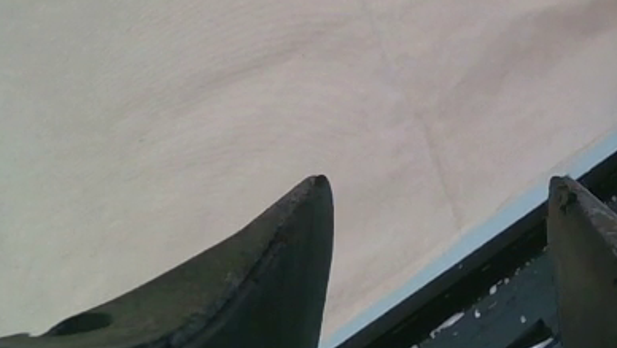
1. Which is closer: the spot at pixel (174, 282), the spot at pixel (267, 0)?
It's the spot at pixel (174, 282).
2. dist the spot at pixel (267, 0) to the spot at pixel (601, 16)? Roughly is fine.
Best guess: 239 mm.
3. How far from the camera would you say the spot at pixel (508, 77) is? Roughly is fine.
Estimated at 397 mm.
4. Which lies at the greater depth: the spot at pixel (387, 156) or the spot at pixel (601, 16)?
The spot at pixel (601, 16) sits farther back.
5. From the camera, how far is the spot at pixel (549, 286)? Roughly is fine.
Roughly 432 mm from the viewpoint.
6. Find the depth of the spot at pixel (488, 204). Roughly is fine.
I'd estimate 400 mm.
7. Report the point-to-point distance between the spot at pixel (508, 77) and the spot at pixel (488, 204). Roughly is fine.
About 78 mm apart.
